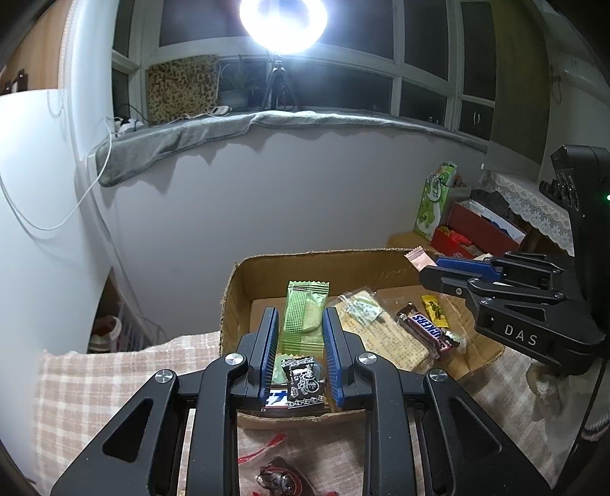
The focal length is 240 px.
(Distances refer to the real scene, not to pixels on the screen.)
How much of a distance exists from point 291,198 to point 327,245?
22.2 centimetres

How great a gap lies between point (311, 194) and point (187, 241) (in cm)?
37.0

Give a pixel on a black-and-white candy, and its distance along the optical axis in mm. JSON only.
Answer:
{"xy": [305, 382], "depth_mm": 169}

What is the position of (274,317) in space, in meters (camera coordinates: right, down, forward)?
(-0.013, 0.031, 0.110)

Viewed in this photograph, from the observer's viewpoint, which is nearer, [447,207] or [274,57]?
[274,57]

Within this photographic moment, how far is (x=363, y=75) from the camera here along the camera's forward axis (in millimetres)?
1158

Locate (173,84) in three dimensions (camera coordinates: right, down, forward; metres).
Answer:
(-0.616, -0.817, 0.788)

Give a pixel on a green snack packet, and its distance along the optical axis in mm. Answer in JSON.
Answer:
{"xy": [305, 319], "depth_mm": 121}

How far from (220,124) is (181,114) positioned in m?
0.681

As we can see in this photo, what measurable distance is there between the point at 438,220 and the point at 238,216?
0.724 metres

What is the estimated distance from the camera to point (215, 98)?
0.905 metres

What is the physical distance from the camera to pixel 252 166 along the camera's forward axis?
0.549 meters

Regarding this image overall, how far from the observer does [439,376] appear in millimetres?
64

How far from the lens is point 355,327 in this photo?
0.676ft

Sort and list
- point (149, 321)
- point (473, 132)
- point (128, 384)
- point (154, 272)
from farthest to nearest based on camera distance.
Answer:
point (473, 132) > point (149, 321) > point (154, 272) > point (128, 384)

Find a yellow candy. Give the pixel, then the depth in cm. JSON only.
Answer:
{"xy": [435, 311], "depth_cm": 25.1}

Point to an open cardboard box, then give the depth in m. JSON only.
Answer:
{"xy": [244, 275], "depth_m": 0.257}

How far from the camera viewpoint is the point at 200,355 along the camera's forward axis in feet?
0.720

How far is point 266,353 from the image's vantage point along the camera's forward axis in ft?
0.281

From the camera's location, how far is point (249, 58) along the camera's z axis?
88.2 centimetres

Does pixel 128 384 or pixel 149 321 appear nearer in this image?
pixel 128 384
